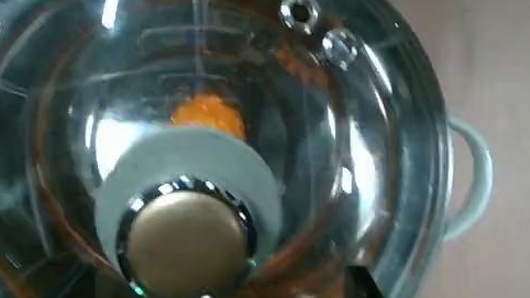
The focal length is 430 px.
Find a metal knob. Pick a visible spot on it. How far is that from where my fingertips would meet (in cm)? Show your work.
Where the fingertips would meet: at (222, 273), depth ≈ 15.6 cm
Metal knob: at (185, 243), depth ≈ 12.4 cm
Forward = object depth - fingertip depth = 12.4 - 15.6 = -3.2 cm
Right of the fingertips ≈ -0.9 cm
Down from the fingertips ≈ -1.9 cm
Straight-line distance = √(forward² + right² + down²) = √((-3.2)² + (-0.9)² + (-1.9)²) = 3.8 cm
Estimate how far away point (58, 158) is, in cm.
17.9
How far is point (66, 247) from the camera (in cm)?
18.1
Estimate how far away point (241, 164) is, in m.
0.14
